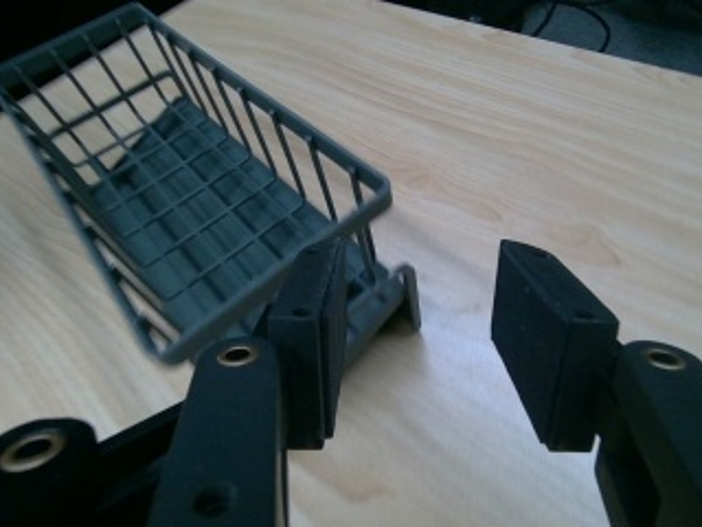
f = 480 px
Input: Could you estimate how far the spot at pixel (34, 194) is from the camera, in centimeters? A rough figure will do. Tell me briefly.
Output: The spot at pixel (34, 194) has a depth from the camera of 37 centimeters.
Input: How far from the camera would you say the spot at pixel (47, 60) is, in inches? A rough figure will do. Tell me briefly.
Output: From the viewpoint of this photo, the spot at pixel (47, 60) is 11 inches away.
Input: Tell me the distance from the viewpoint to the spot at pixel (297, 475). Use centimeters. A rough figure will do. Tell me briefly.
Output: The spot at pixel (297, 475) has a depth from the camera of 21 centimeters.
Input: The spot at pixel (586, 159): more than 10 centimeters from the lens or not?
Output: yes
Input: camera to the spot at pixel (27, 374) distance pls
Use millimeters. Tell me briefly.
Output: The camera sees the spot at pixel (27, 374) at a depth of 276 millimeters.
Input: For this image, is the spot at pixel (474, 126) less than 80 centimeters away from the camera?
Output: yes
